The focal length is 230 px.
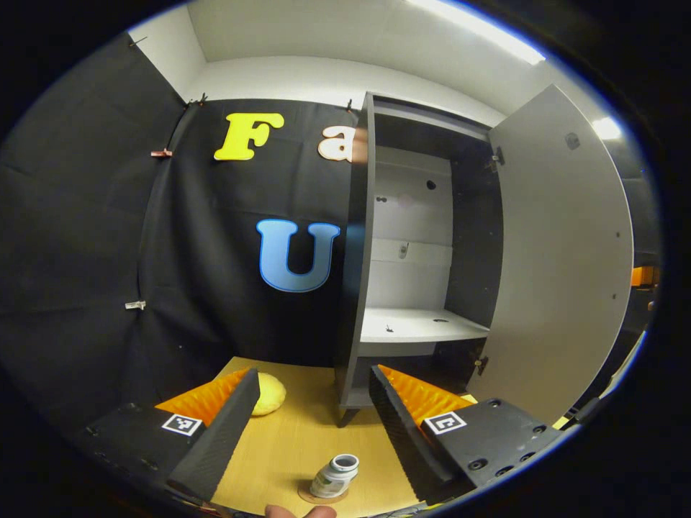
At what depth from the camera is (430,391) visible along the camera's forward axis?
104mm

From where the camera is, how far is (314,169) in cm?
89.7

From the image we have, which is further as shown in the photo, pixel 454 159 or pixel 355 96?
pixel 355 96

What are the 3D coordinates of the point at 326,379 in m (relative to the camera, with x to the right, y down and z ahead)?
(-0.057, 0.517, 0.759)

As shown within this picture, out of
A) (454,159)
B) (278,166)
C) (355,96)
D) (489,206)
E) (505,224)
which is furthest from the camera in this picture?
(355,96)

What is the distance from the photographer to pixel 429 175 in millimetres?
767

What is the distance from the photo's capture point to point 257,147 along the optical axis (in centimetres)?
82.8

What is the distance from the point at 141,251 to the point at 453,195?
124.0 centimetres

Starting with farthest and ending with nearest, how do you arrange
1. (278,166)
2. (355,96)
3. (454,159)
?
(355,96)
(278,166)
(454,159)

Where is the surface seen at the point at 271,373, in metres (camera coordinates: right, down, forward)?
(-0.266, 0.499, 0.741)

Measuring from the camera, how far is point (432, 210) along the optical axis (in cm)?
76.4

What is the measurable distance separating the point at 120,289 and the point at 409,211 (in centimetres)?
110.0

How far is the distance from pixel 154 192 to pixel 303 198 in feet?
2.148

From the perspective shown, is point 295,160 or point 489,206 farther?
point 295,160

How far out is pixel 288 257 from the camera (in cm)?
86.8

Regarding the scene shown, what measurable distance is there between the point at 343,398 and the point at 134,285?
2.890 ft

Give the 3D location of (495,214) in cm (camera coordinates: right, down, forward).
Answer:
(41.8, -13.6, 52.5)

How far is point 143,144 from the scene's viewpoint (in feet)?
1.711

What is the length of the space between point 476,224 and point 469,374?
0.497 m

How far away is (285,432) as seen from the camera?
0.422m

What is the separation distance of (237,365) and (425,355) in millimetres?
727

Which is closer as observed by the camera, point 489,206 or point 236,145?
point 489,206

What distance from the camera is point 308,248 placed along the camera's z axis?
88.6 cm
